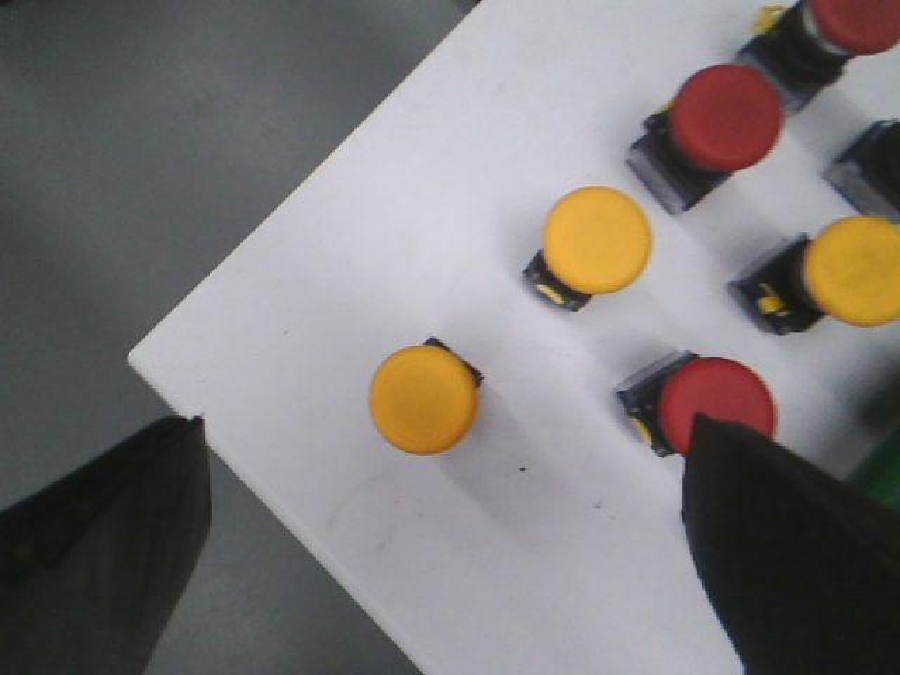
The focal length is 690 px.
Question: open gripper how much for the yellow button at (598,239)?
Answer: ~3.7 cm

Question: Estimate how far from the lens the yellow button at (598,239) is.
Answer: ~24.1 cm

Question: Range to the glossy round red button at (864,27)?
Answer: ~24.7 cm

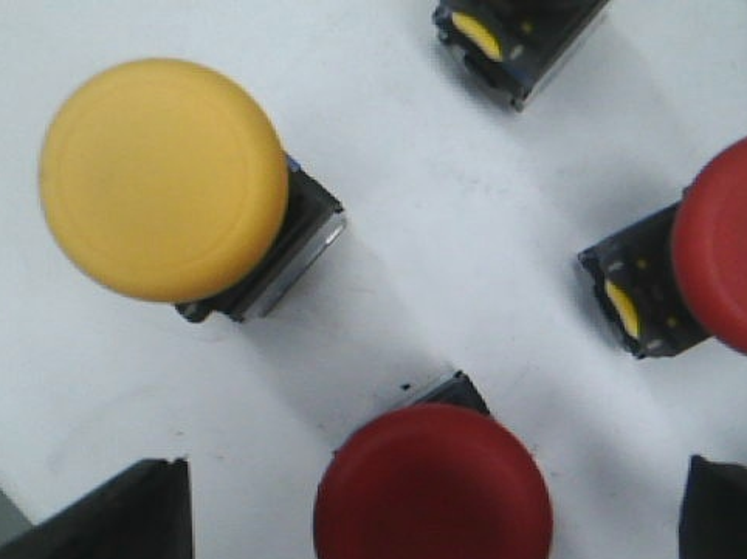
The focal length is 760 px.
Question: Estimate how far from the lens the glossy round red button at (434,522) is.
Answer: ~12.0 cm

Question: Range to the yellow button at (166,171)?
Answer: ~11.8 cm

